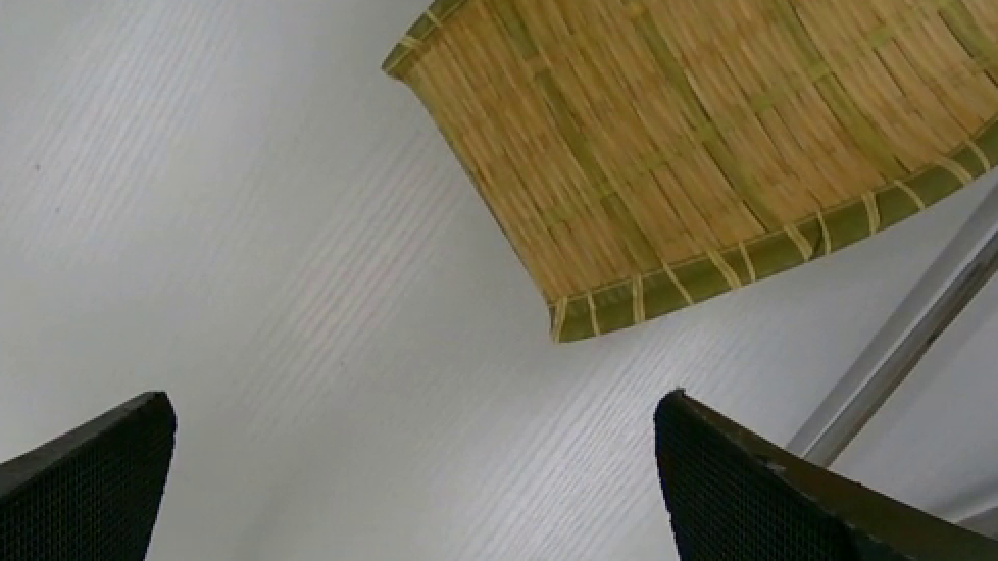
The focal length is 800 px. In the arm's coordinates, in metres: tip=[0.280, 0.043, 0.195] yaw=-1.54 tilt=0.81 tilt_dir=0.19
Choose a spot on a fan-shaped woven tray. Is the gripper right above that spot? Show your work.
Fan-shaped woven tray: at (766, 25)
Where the gripper would land: (487, 318)
Offset right in the image ≈ 0.103 m
Offset up in the image ≈ 0.113 m
Image right, in the arm's axes = (cos(yaw), sin(yaw)) = (cos(-1.54), sin(-1.54)) = (0.031, -1.000)
Image up, in the arm's axes = (-sin(yaw), cos(yaw)) = (1.000, 0.031)
Move = offset right × image right + offset up × image up = 0.103 × (0.031, -1.000) + 0.113 × (1.000, 0.031) = (0.116, -0.099) m
Goal = tip + move = (0.280, 0.043) + (0.116, -0.099) = (0.396, -0.056) m
Distance to move = √(0.116² + (-0.099)²) = 0.153 m
Lined up (within 0.02 m)? 0.153 ≥ 0.02, so no
